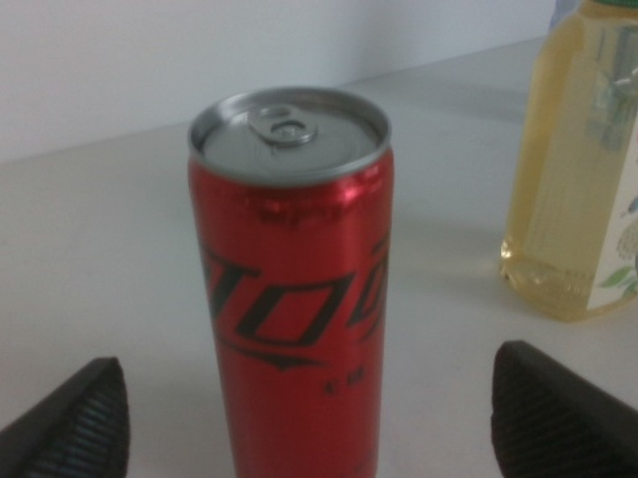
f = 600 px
Is it false that the red soda can @ (290, 161) is closer to the camera than the bottle @ (624, 75)?
no
If the red soda can @ (290, 161) is handed over to where the bottle @ (624, 75) sits, which way does it travel in the image, left or right?
right
With x increasing rightward in the image, would sorting the list [the red soda can @ (290, 161), the bottle @ (624, 75)] by ascending x leave it unchanged?
yes
